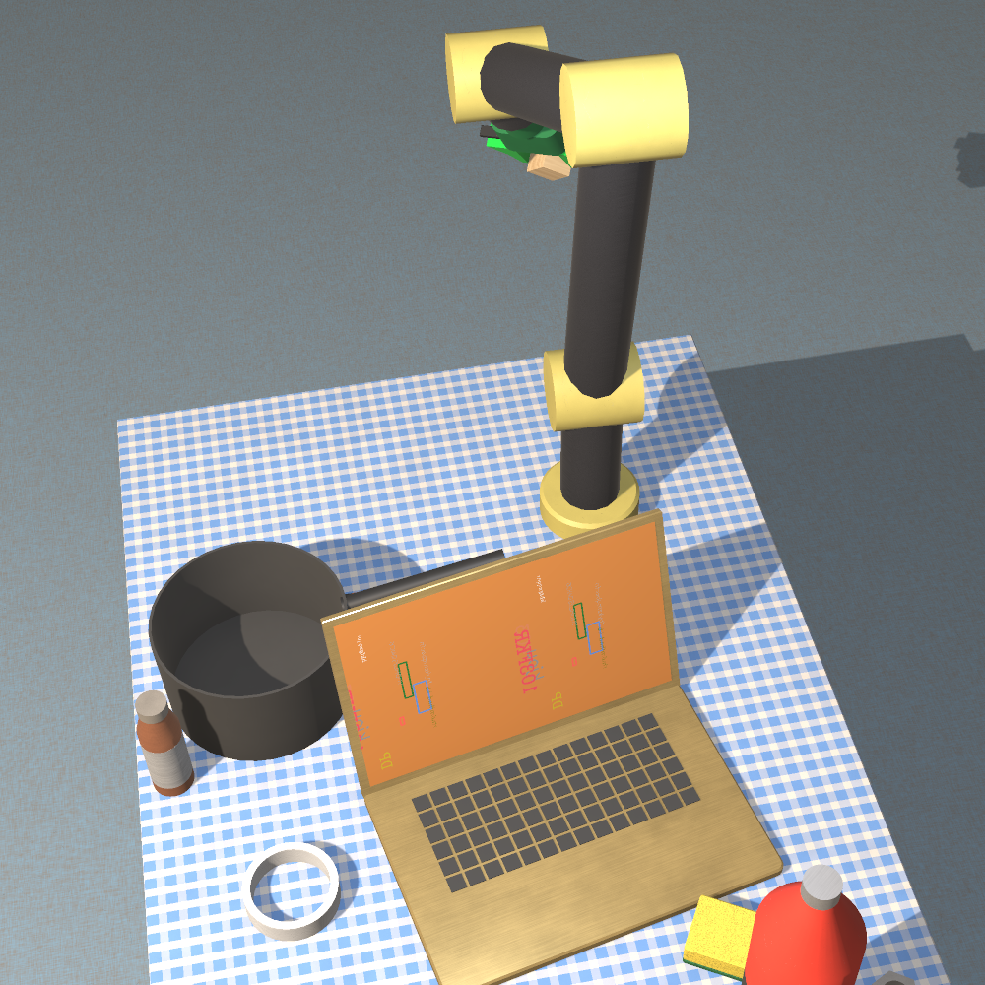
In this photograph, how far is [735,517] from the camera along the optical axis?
75.06 inches

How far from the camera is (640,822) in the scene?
1.63m

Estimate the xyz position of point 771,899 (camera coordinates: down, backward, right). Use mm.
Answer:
(320, -1314, 220)

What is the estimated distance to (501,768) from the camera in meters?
1.68

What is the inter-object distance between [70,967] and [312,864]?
81.0cm

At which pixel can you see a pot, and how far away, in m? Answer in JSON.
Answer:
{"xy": [258, 645], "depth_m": 1.795}

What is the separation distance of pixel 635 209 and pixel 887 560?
4.529ft

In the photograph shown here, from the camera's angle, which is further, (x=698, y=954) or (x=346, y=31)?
(x=346, y=31)

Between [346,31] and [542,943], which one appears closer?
[542,943]

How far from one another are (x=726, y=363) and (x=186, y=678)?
1520 millimetres

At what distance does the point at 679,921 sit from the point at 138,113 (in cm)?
251.4

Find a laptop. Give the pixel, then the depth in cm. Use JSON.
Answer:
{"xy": [540, 755], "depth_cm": 168.5}

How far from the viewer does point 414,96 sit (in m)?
3.59

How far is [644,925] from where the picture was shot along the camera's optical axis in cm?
156.5

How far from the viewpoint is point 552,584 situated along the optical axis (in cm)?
162.4

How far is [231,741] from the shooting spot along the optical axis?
1.68 m

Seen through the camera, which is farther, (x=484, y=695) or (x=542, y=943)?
(x=484, y=695)

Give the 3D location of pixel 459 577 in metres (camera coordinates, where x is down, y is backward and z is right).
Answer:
(0.081, -1.583, -0.031)

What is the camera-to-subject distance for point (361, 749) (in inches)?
64.21
